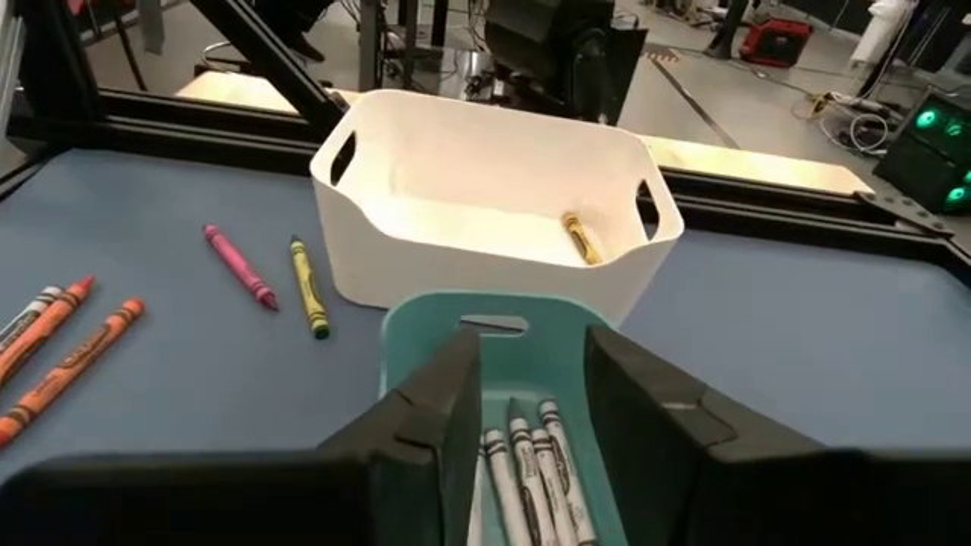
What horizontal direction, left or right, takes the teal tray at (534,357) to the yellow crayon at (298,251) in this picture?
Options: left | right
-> left
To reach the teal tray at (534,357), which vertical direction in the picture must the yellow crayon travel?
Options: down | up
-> down
